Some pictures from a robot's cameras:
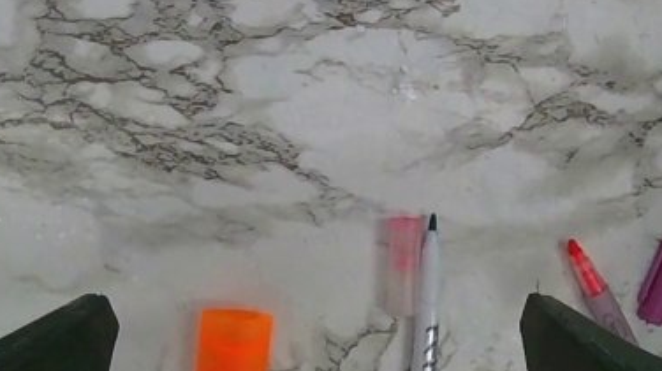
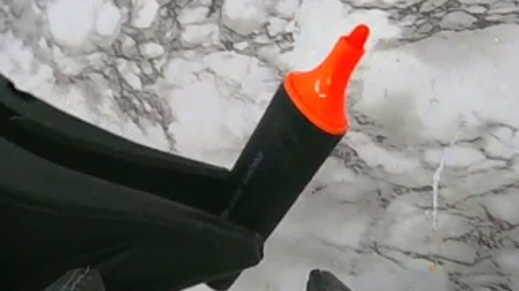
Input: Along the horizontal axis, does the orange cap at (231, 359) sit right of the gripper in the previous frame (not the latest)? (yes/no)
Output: no
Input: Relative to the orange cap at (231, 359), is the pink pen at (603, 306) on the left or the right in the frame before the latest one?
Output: right
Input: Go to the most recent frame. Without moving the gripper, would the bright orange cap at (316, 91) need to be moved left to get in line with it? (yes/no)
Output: yes
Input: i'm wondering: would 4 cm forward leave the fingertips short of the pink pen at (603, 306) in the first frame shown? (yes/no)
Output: yes
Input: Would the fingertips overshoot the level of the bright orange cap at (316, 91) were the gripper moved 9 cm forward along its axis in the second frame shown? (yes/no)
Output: yes
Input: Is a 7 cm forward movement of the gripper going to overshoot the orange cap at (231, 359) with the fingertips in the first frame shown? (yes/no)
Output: yes
